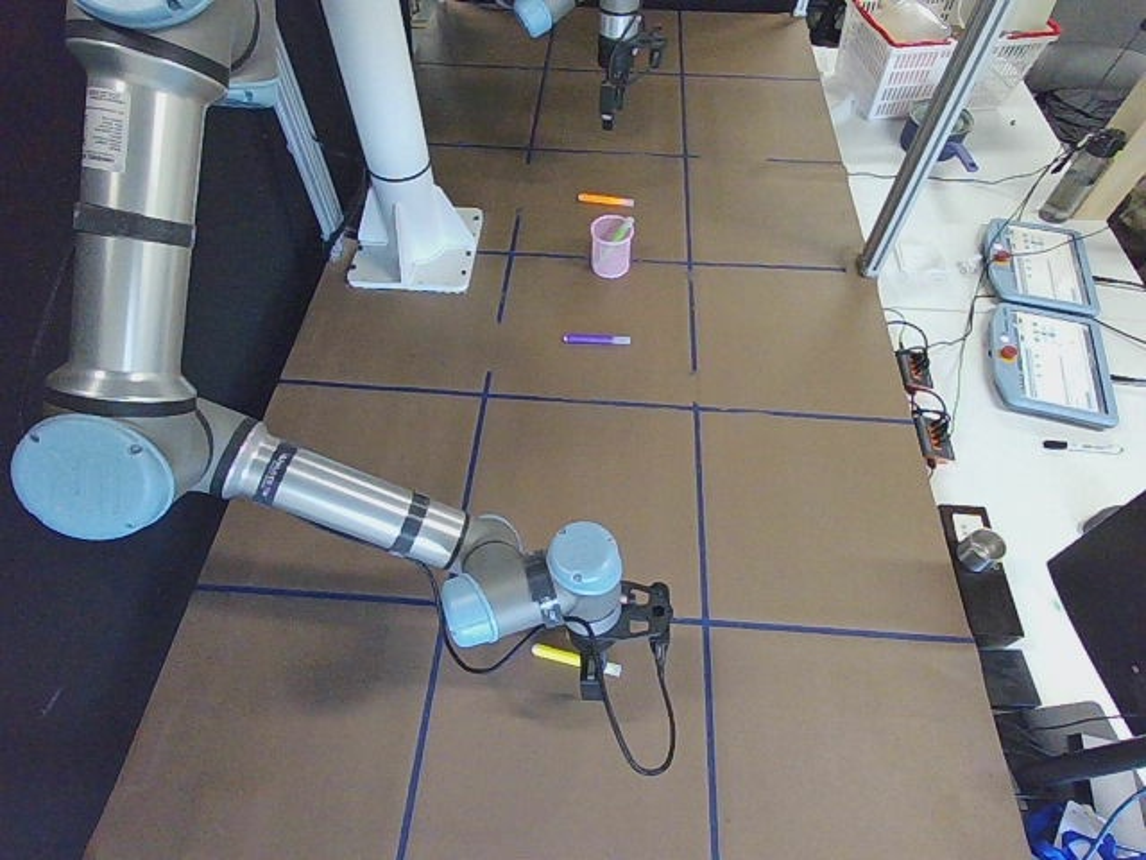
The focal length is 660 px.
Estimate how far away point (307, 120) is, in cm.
123.9
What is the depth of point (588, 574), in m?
0.676
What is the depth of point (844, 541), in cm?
108.3
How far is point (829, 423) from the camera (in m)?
1.222
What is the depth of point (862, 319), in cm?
136.6
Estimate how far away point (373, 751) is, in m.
0.907
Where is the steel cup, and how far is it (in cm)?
(980, 549), 108.2 cm
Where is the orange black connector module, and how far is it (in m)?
(914, 364), 1.385 m
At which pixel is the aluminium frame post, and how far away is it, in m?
(912, 190), 1.247 m
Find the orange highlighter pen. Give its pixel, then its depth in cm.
(591, 197), 158.2 cm
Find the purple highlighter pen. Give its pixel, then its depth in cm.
(602, 339), 132.7 cm
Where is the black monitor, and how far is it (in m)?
(1100, 577), 0.911 m
